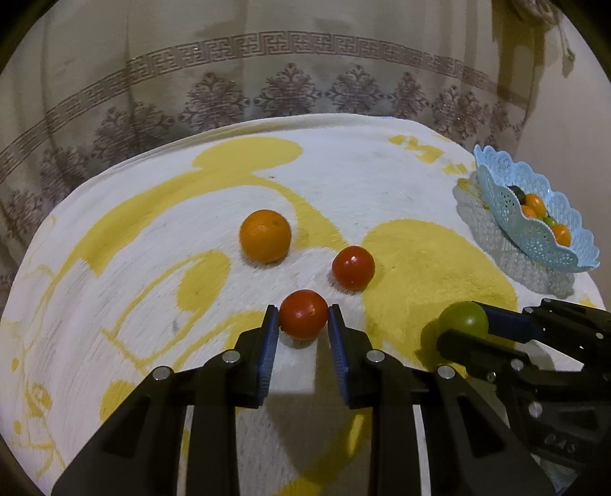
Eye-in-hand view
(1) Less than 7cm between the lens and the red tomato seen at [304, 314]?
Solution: no
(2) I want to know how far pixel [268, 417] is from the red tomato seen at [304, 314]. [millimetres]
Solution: roughly 63mm
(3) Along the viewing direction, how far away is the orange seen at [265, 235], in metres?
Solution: roughly 0.160m
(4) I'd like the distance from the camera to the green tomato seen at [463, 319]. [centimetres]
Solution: roughly 10.5cm
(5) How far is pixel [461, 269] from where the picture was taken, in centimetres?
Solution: roughly 16.6cm
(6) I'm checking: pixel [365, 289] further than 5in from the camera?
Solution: yes
